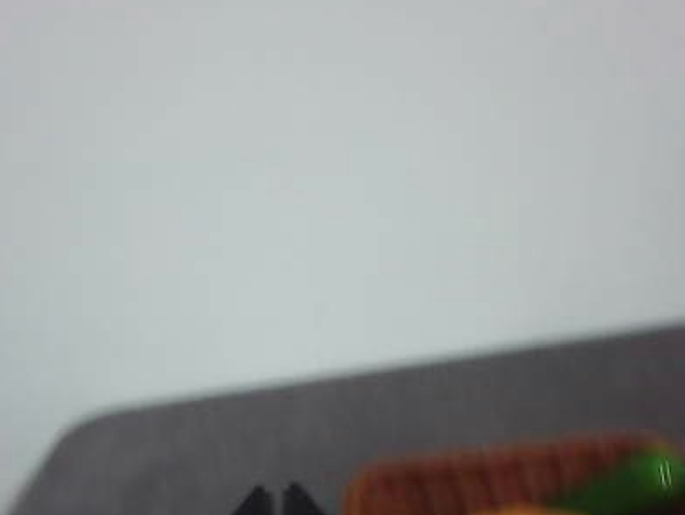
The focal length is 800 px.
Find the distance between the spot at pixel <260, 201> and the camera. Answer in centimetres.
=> 71.8 centimetres, roughly.
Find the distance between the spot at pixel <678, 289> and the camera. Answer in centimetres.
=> 77.9 centimetres, roughly.
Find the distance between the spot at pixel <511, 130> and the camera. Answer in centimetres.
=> 72.1 centimetres, roughly.
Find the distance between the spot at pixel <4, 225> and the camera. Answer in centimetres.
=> 70.2 centimetres, roughly.
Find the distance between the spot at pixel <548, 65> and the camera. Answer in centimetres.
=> 70.8 centimetres, roughly.
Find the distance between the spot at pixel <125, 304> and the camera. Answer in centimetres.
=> 73.4 centimetres, roughly.
